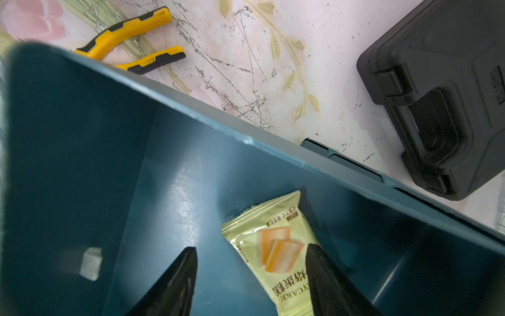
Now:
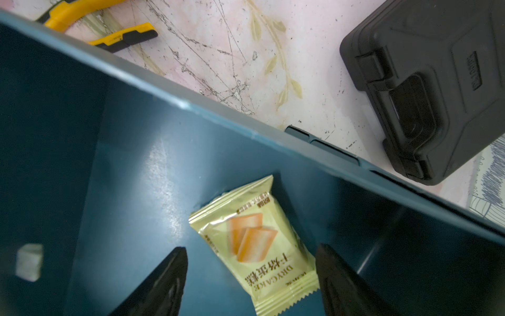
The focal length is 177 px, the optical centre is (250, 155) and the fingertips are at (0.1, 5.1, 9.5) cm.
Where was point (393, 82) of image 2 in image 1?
[412, 97]
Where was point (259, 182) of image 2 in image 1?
[287, 196]
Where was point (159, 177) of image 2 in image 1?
[195, 190]
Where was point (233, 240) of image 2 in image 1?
[262, 251]
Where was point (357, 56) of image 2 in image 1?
[375, 72]
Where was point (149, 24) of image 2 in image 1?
[179, 47]
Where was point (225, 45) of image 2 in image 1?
[246, 63]
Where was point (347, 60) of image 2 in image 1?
[364, 76]
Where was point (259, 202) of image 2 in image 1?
[288, 216]
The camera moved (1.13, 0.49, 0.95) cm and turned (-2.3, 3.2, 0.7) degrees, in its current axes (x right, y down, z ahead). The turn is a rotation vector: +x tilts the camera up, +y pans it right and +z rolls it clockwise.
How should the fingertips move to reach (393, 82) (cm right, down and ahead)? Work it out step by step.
Same point in image 1: (412, 97)
Lens distortion: small
Without the rotation = (412, 97) rotated by (2.3, -3.2, -0.7) degrees = (396, 90)
Parallax in y = 90 - 82 = 8 px, too small to triangulate
Estimated depth ≈ 19.9 cm
Right of the camera ≈ 16.2 cm
Down from the camera ≈ -7.6 cm
Offset = (right, down, depth) - fingertips = (16.2, -7.6, 19.9) - (0.1, 5.1, 9.5) = (16.1, -12.7, 10.4) cm
Between the fingers? no
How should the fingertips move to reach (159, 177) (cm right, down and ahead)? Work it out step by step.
Same point in image 1: (195, 190)
Lens distortion: small
Without the rotation = (195, 190) rotated by (2.3, -3.2, -0.7) degrees = (185, 184)
Parallax in x = 185 - 159 = 26 px
Pixels from centre = 185 - 250 = -65 px
Depth = (focal length · move right - pixels from centre · move ahead) / parallax = (177 · 1.13 - (-65) · 0.95) / 26 = (200.01 - (-61.75)) / 26 = 261.76 / 26 = 10.1 cm
Right of the camera = (x - centre x) · depth / focal length = (159 - 250) · 10.1 / 177 = -5.2 cm
Down from the camera = (y - centre y) · depth / focal length = (177 - 155) · 10.1 / 177 = 1.3 cm
Offset = (right, down, depth) - fingertips = (-5.2, 1.3, 10.1) - (0.1, 5.1, 9.5) = (-5.3, -3.8, 0.6) cm
Between the fingers? no
